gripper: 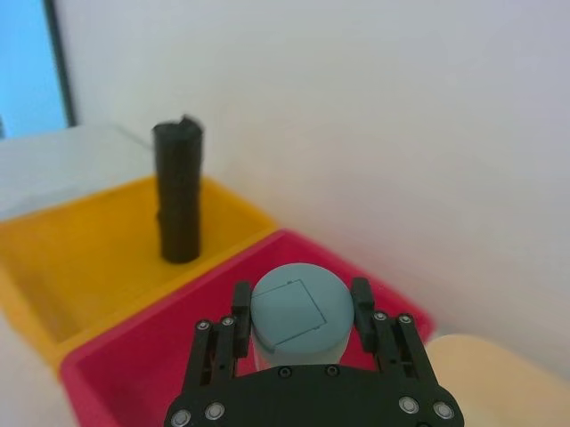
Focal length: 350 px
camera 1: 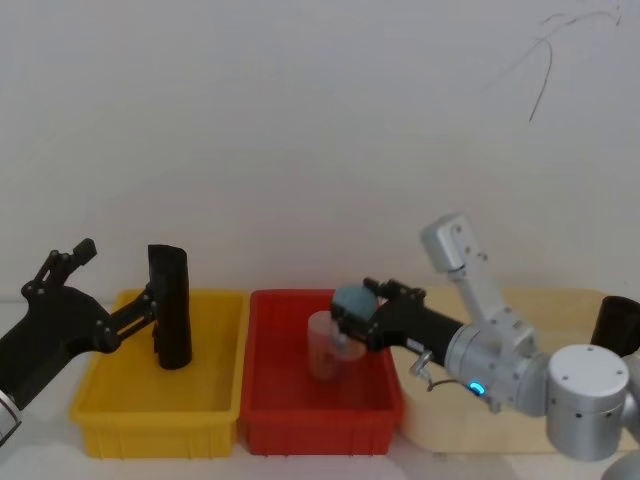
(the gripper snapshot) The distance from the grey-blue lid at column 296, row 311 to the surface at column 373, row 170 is 8.2 inches.
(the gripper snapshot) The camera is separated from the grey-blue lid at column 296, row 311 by 6.1 inches.
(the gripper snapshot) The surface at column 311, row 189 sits 15.7 inches from the camera.
